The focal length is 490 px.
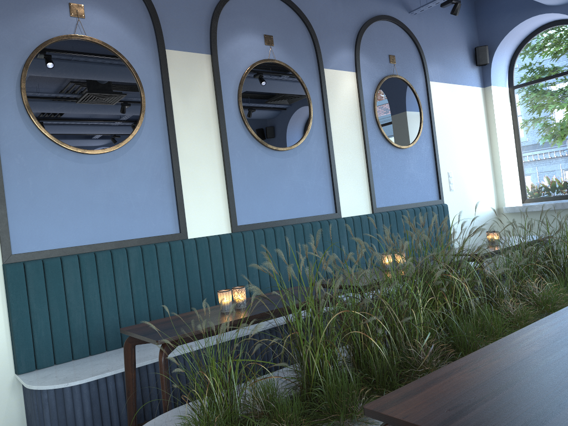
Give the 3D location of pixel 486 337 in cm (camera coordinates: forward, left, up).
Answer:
(241, -99, -61)

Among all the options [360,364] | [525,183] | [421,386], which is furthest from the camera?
[525,183]

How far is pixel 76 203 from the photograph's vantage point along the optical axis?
11.3 feet

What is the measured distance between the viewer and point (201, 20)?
416 cm

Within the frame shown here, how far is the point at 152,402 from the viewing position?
3.09m

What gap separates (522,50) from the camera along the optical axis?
6920mm

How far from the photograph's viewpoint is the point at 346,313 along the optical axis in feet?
7.18

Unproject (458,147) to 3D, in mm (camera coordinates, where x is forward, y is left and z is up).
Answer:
(6386, -2265, 846)

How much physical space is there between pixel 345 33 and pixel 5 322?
415cm

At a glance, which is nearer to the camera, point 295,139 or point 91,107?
point 91,107

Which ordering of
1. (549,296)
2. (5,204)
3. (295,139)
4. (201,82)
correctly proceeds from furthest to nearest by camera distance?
(295,139) → (201,82) → (5,204) → (549,296)

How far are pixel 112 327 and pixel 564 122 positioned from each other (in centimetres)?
619

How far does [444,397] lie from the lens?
4.05ft

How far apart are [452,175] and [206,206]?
357 cm

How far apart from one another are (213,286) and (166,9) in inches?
89.4

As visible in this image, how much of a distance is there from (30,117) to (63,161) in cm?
35

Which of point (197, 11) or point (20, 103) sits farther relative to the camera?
point (197, 11)

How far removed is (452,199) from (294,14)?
3.03m

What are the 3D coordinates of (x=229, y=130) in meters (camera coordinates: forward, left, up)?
(4.25, 0.47, 0.71)

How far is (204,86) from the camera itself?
414cm

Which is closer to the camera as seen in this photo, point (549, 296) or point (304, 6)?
point (549, 296)

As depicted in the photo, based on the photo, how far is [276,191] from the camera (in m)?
4.52

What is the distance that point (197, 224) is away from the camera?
4.00m
